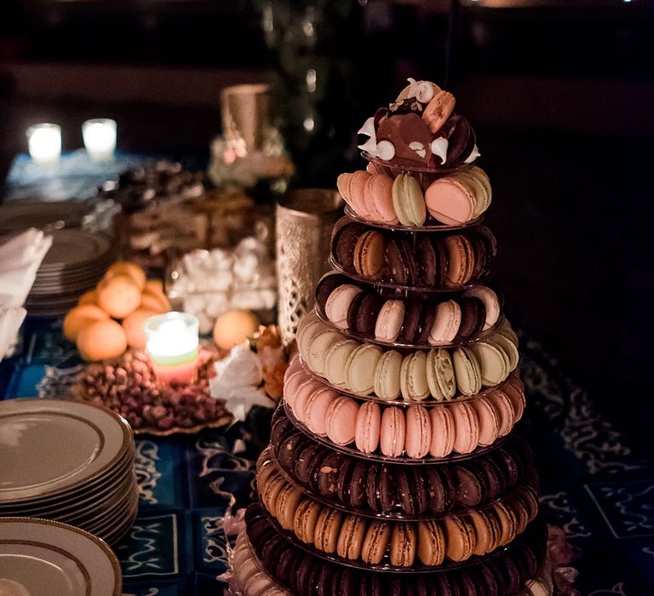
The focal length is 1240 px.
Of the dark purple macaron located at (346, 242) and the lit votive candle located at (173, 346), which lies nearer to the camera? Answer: the dark purple macaron
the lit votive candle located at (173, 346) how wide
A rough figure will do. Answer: 60 millimeters
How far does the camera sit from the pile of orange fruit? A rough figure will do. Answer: 1526 millimeters
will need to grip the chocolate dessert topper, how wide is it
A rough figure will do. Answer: 94 millimeters
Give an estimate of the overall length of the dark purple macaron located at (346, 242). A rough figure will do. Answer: 45 millimeters
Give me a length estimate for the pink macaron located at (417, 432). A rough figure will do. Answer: 44 millimeters
